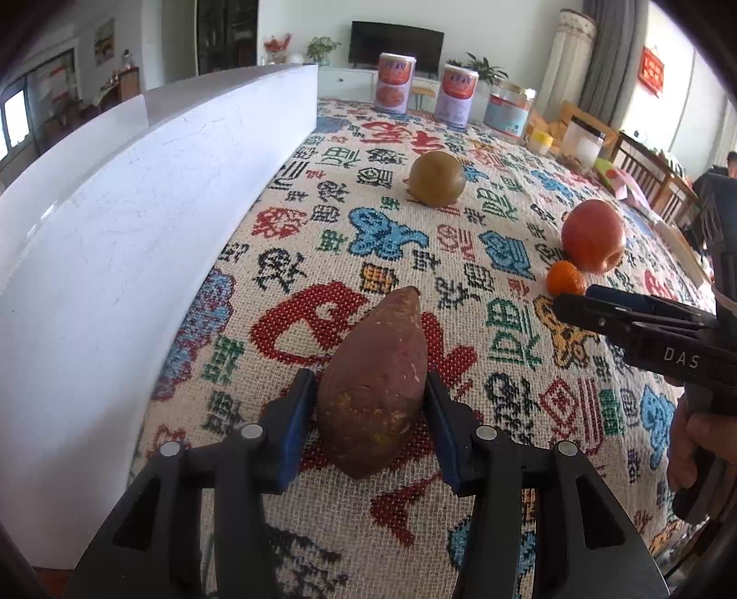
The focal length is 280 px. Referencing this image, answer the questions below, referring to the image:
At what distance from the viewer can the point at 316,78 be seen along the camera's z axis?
276 millimetres

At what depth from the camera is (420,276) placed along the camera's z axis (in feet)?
0.579

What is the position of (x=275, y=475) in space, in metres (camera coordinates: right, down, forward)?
(-0.024, 0.045, 0.063)

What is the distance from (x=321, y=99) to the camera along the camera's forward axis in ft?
1.595

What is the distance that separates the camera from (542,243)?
0.222 metres

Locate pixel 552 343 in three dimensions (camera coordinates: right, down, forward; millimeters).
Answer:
(121, 25, 153)

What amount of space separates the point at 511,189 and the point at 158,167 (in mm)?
338

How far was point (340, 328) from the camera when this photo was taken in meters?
0.147

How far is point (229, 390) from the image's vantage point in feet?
0.388

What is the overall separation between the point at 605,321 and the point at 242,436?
0.578 ft

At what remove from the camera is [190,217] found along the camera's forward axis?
12.7 cm

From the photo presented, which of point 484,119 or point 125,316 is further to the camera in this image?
point 484,119

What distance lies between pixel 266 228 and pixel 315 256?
49 millimetres

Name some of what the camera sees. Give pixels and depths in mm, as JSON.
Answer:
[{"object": "round fruit", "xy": [436, 179], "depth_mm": 204}, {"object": "mandarin", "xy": [565, 278], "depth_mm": 162}, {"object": "long white box wall", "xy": [138, 194], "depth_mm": 83}, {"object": "brown sweet potato", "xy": [376, 383], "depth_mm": 94}, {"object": "apple", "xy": [593, 236], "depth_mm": 172}]

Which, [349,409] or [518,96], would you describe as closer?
[349,409]

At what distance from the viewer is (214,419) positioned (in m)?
0.109

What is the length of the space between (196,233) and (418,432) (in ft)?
0.513

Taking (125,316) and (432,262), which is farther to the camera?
(432,262)
